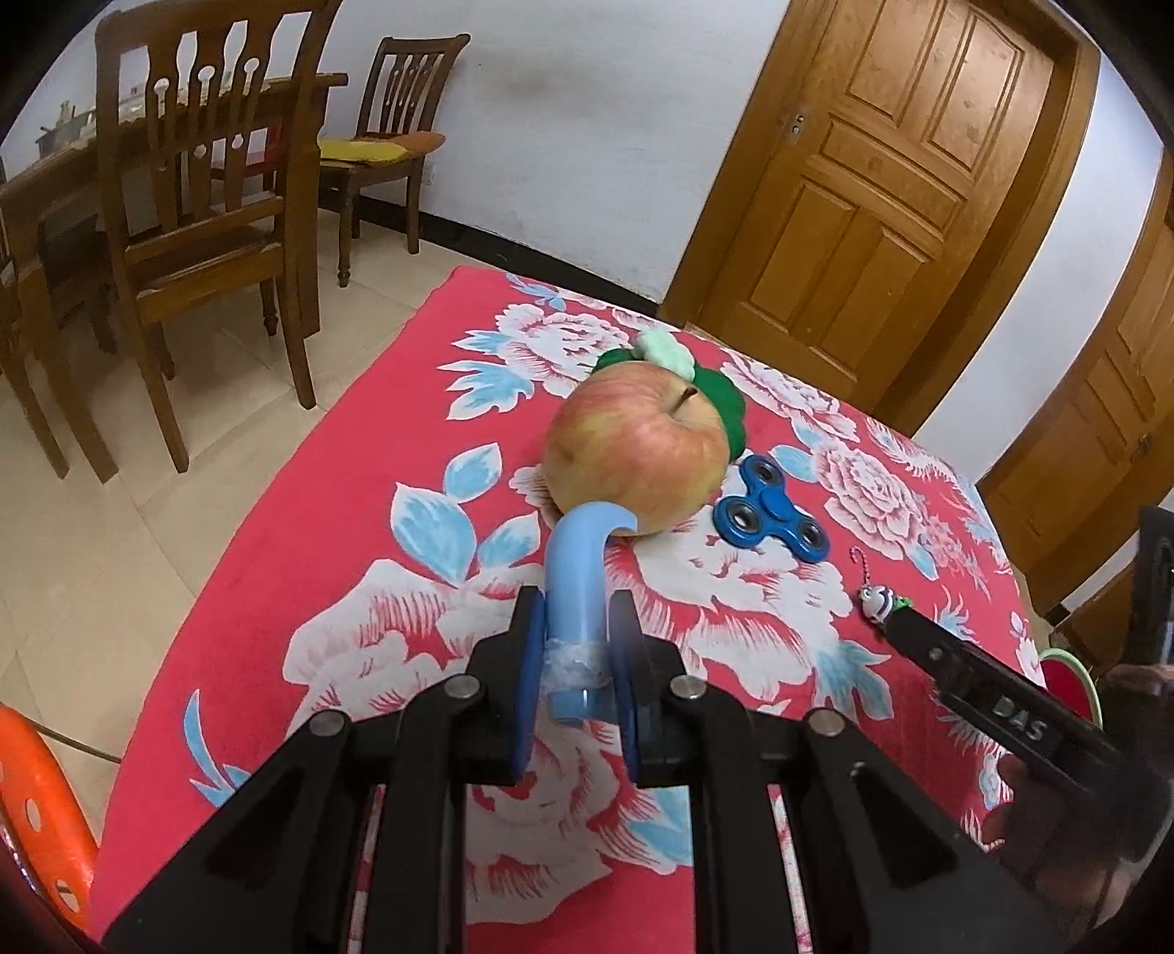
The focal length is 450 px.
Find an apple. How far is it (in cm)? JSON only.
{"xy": [633, 439], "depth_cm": 14.8}
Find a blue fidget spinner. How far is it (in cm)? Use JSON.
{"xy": [760, 514], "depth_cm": 21.8}
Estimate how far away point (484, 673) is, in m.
0.09
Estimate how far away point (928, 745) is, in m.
0.15
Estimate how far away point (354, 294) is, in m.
1.26
